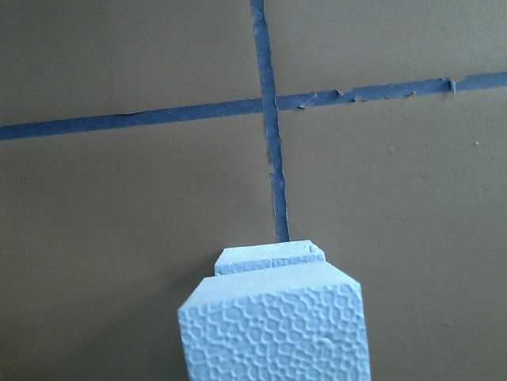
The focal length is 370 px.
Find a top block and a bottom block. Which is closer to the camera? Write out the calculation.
Top block: pixel (276, 325), depth ≈ 13.7 cm
Bottom block: pixel (270, 258), depth ≈ 19.5 cm
Depths: 13.7 < 19.5
Closer: top block
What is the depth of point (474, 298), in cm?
25.7
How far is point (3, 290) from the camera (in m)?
0.256
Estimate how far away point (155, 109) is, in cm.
25.4
